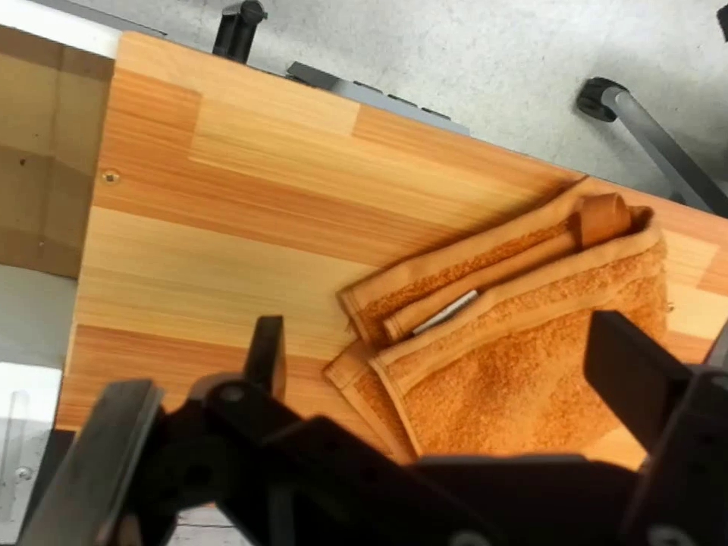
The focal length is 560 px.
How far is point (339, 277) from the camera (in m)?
0.287
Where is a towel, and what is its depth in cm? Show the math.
Location: (487, 393)
Opposite edges: (361, 414), (664, 277)
Size in the image = √((664 − 361)² + (414 − 277)²) = 333 px
True size ≈ 19.2 cm
Depth = focal length × true size / size in the image = 560 × 19.2 / 333 = 32.3 cm
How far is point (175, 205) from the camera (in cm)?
25.4
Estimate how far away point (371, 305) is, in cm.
29.1
